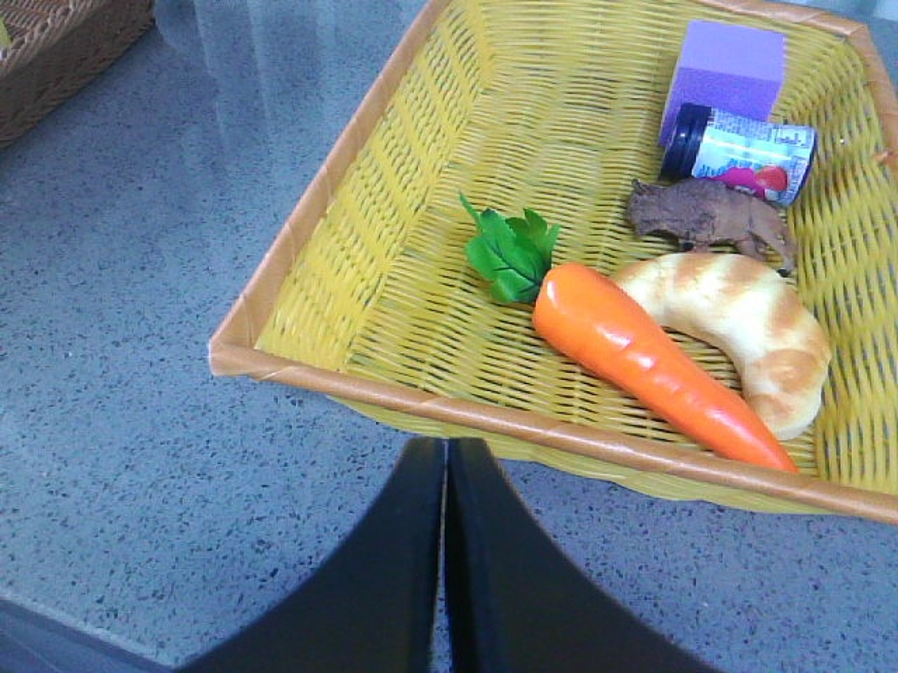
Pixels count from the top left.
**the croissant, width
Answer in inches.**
1.8

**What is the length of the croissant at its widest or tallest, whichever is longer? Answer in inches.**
3.7

